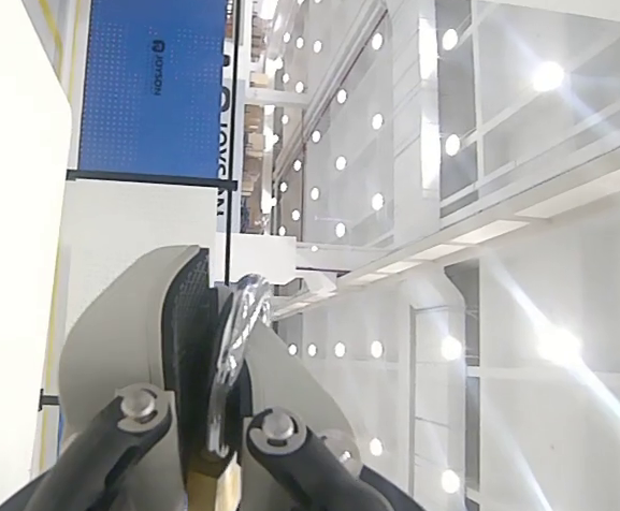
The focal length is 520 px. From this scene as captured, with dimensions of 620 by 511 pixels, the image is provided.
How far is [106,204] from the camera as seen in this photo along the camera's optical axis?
3.18m

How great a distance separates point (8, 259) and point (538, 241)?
913.6 centimetres

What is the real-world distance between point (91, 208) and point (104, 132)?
51.1 cm

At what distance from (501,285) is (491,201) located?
64.58 inches

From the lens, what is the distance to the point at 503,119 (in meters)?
8.06

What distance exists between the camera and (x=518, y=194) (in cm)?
785.9

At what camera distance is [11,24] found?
462 millimetres

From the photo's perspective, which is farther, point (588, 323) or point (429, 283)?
point (429, 283)

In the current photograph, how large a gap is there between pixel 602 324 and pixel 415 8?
561.6 centimetres

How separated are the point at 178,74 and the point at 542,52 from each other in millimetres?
5950

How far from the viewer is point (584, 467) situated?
7812 millimetres

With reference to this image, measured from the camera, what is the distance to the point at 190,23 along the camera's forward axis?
11.393ft

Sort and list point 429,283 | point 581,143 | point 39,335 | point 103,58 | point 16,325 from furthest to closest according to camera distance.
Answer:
point 429,283 > point 581,143 > point 103,58 > point 39,335 > point 16,325

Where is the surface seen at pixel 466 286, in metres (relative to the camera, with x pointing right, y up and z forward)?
(2.668, -0.545, 9.382)

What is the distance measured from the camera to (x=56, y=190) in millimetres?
675

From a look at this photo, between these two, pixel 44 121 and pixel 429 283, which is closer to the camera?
pixel 44 121

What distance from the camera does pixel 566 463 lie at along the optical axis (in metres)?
7.96

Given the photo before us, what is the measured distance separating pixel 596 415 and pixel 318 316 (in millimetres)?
5395

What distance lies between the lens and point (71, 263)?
10.079ft

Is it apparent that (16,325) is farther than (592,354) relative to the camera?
No

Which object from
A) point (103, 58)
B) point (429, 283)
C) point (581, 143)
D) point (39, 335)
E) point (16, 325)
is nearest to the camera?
point (16, 325)

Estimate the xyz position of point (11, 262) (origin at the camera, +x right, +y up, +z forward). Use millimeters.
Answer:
(-317, -5, 506)

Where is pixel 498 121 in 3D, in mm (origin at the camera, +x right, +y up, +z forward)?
(2672, 1908, 8085)
